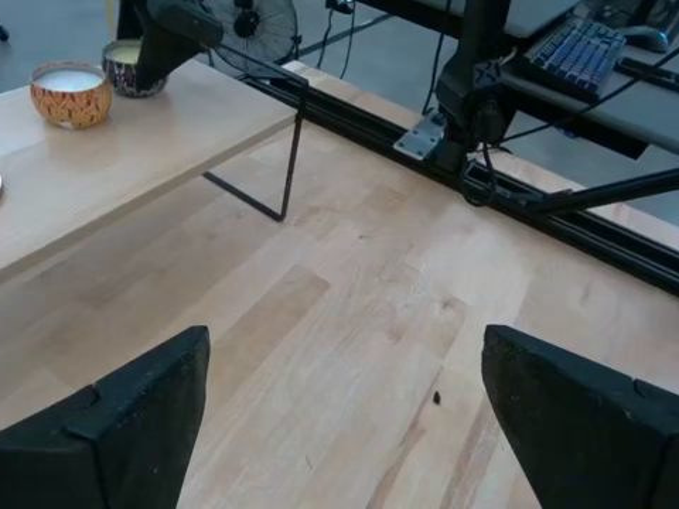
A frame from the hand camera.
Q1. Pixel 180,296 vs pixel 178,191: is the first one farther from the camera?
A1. no

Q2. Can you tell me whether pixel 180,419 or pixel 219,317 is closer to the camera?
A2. pixel 180,419

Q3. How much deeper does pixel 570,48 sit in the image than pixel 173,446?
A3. 91.2cm

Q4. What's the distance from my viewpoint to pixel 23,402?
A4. 34.7cm

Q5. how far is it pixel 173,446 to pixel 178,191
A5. 53.4cm

